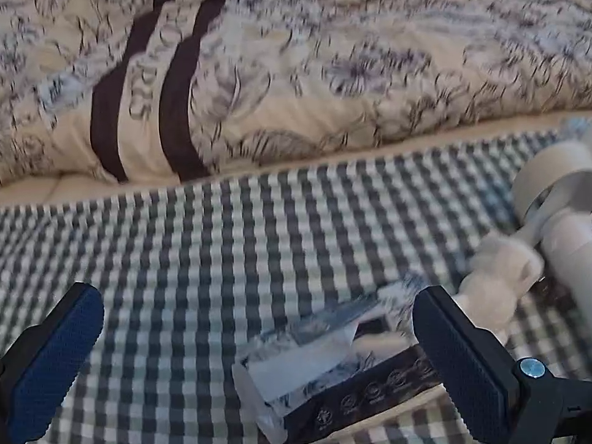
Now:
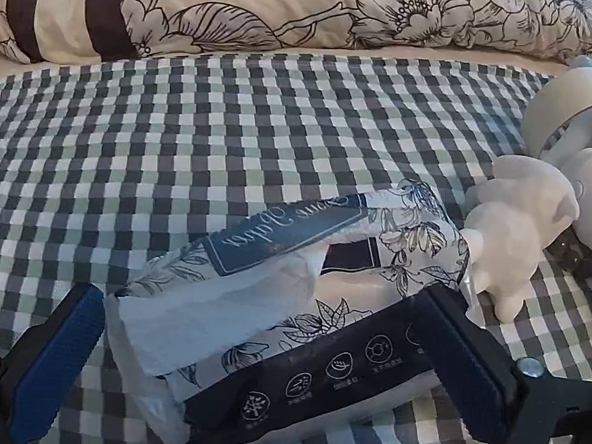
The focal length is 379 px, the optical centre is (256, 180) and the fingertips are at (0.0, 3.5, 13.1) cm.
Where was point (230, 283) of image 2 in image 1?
[304, 350]
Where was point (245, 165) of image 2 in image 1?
[306, 264]
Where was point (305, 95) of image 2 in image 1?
[345, 200]
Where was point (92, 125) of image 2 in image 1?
[188, 241]
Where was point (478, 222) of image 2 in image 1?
[466, 288]
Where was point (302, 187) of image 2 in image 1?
[347, 276]
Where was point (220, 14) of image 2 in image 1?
[271, 139]
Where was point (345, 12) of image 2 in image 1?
[368, 124]
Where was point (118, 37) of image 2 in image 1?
[191, 161]
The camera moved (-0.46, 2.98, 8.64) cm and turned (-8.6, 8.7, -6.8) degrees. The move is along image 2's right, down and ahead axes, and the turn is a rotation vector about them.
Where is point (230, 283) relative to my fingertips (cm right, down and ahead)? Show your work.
Same point in image 1: (304, 350)
Lens distortion: too large to triangulate
Estimated depth ~ 9.8 cm
Right of the camera = (x - centre x) * depth / focal length = (230 - 256) * 9.8 / 379 = -0.7 cm
Down from the camera = (y - centre y) * depth / focal length = (283 - 180) * 9.8 / 379 = 2.7 cm
Offset = (right, down, depth) - fingertips = (-0.7, 2.7, 9.8) - (0.0, 3.5, 13.1) = (-0.7, -0.8, -3.3) cm
Between the fingers? maybe
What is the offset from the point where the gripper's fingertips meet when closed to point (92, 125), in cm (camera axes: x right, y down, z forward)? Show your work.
Same point in image 1: (188, 241)
Lens distortion: too large to triangulate
Estimated depth ~ 22.4 cm
Right of the camera ~ -10.5 cm
Down from the camera ~ -3.5 cm
Offset = (right, down, depth) - fingertips = (-10.5, -3.5, 22.4) - (0.0, 3.5, 13.1) = (-10.5, -7.0, 9.3) cm
Between the fingers? no
